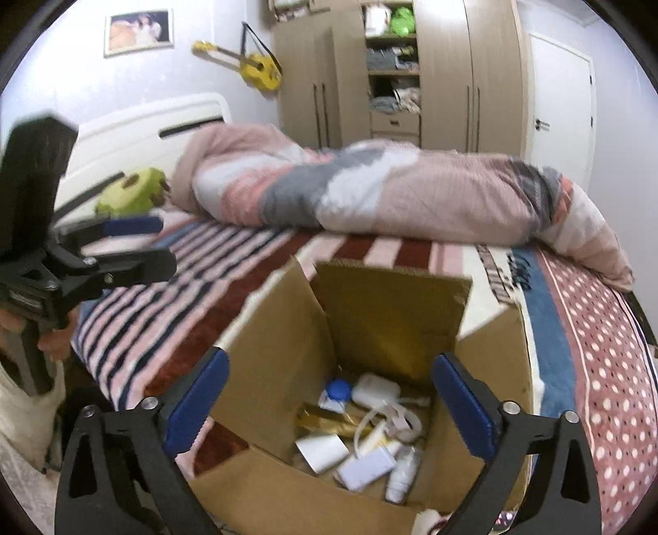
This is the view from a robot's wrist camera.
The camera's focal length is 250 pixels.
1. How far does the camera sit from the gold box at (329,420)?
approximately 23.4 centimetres
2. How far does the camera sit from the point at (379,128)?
approximately 181.2 centimetres
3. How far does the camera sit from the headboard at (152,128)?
approximately 93.6 centimetres
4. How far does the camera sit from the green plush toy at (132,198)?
approximately 69.9 centimetres
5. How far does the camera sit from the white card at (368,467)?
approximately 19.2 centimetres
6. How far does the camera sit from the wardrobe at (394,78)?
approximately 156.7 centimetres
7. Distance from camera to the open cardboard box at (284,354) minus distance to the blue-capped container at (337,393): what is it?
approximately -7.2 centimetres
